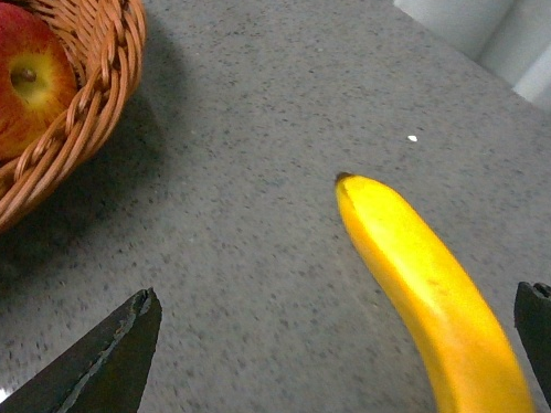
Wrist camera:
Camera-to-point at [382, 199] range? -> The point at [382, 199] sits about 227 mm away.
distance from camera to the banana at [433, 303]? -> Its depth is about 198 mm.
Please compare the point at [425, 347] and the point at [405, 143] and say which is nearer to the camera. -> That's the point at [425, 347].
